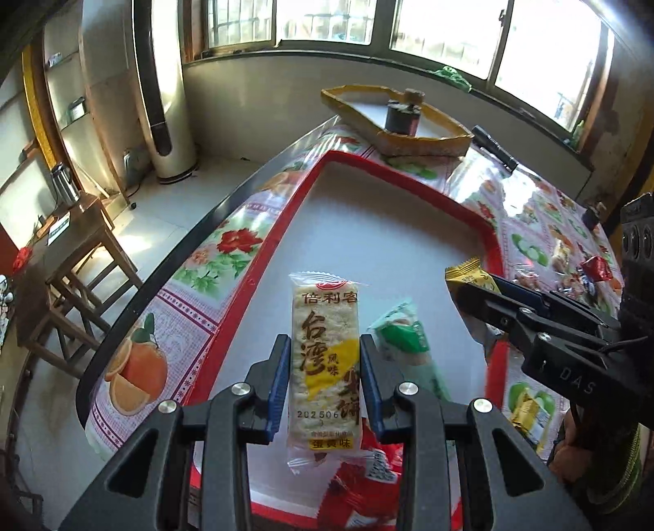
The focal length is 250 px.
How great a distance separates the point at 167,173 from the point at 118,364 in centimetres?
187.6

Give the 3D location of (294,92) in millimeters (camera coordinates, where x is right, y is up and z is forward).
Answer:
(-175, 1052, 1160)

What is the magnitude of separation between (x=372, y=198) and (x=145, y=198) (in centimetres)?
188.8

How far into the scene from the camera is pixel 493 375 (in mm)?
159

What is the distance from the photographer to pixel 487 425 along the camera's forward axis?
0.054 m

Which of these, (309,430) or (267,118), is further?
(267,118)

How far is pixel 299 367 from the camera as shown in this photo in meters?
0.105

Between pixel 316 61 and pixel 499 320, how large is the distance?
1446mm

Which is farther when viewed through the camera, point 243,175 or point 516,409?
point 243,175

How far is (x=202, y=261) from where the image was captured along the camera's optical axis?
0.198 meters

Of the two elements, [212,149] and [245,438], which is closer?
[245,438]

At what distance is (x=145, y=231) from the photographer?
1.272m

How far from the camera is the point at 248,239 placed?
0.211 meters

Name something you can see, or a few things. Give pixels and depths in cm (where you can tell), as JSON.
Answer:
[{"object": "wooden stool", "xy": [78, 278]}, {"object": "black torch", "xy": [495, 147], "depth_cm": 47.2}, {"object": "yellow cardboard box", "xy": [425, 146], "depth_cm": 31.3}, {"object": "green snack pack", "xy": [409, 347], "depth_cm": 15.0}, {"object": "red wrapper", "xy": [360, 486]}, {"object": "long rice cracker pack", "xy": [325, 368], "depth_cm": 10.5}]

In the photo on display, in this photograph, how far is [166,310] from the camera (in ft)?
0.550

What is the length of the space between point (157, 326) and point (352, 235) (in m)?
0.175

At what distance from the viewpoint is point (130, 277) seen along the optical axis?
888 millimetres

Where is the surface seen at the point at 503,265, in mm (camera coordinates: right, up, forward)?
(176, 11, 203)
